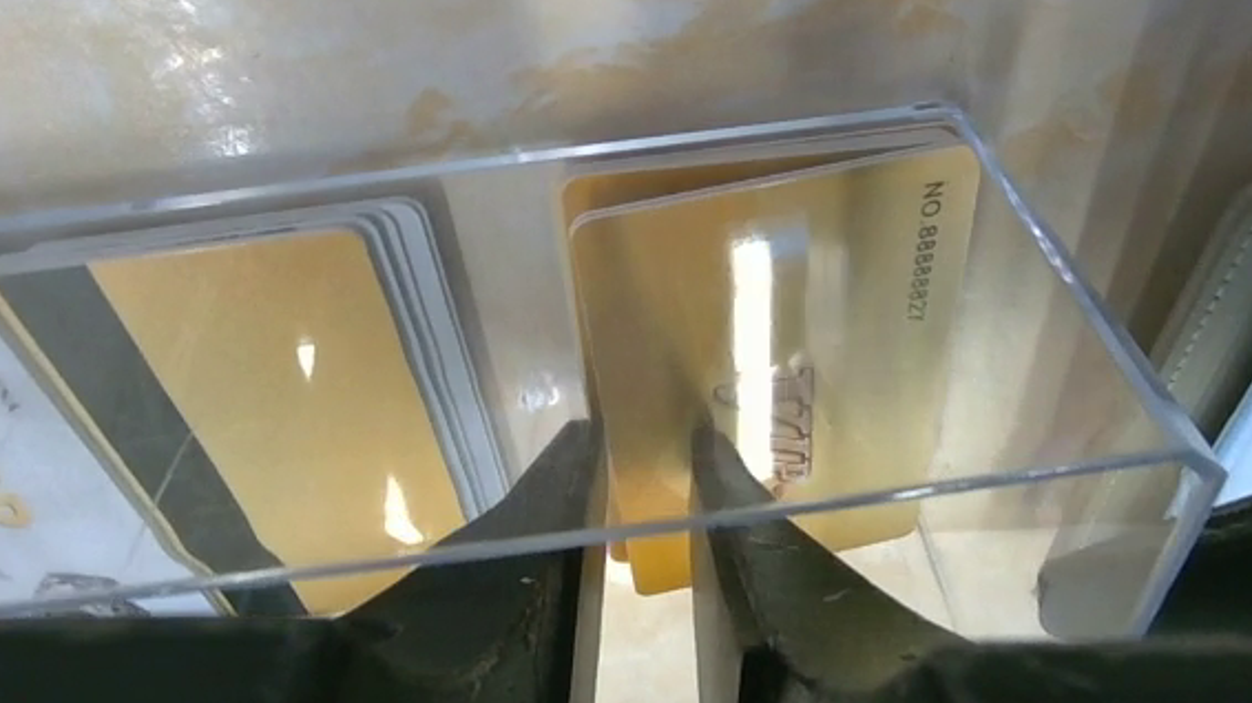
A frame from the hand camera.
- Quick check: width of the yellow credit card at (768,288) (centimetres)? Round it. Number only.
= 5
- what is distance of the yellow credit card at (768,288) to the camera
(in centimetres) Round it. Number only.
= 13
